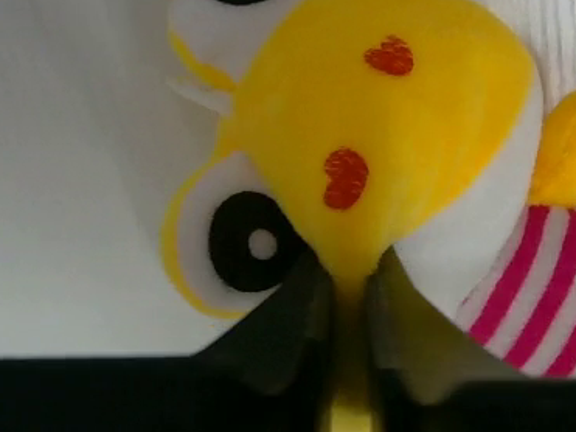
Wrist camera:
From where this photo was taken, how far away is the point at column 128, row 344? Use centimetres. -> 23.4 cm, roughly.
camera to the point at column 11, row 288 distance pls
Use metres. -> It's 0.219 m away.
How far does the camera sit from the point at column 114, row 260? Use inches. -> The camera is 8.5 in from the point at column 114, row 260.
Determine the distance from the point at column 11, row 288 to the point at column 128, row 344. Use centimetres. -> Looks like 4.5 cm.
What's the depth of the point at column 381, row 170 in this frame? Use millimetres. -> Roughly 122 mm.
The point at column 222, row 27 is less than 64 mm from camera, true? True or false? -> False.
